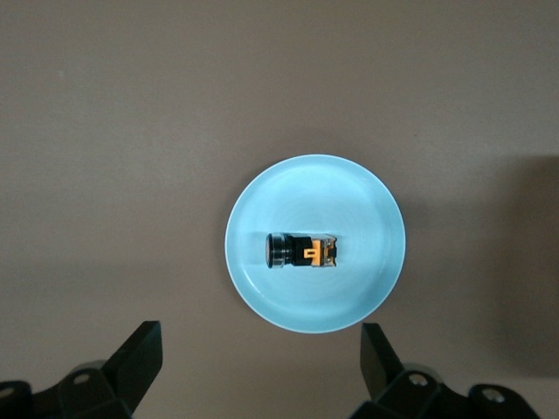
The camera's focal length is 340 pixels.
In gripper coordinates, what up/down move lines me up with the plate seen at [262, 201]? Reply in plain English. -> In the end effector's frame, the vertical correction needed to align with the plate seen at [262, 201] is 5.8 centimeters up.
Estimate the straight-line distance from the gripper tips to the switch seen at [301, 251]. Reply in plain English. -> The gap between the jaw tips and the switch seen at [301, 251] is about 16.5 centimeters.
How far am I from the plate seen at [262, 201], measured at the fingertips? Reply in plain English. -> Measured at the fingertips, my distance to the plate seen at [262, 201] is 20.3 centimeters.
